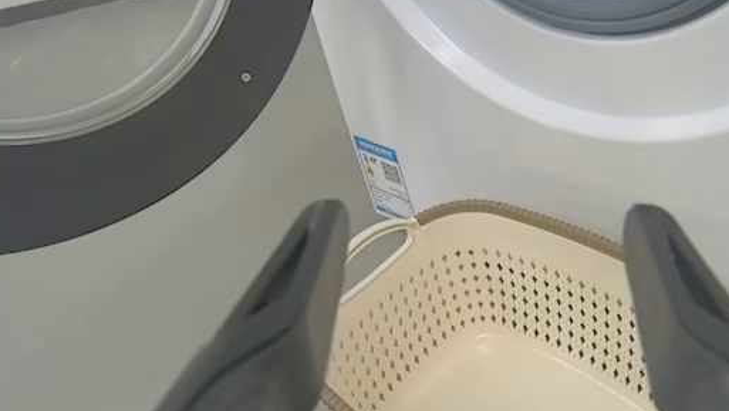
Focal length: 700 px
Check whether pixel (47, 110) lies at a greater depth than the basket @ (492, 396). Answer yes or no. no
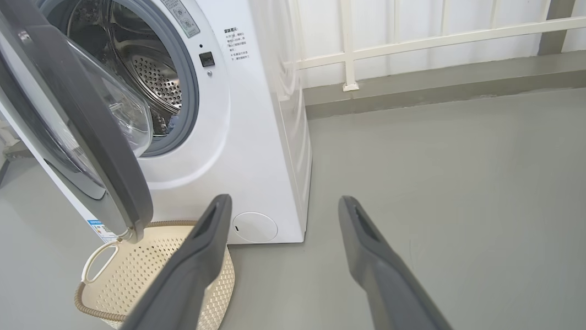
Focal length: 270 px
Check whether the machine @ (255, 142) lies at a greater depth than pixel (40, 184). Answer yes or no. no
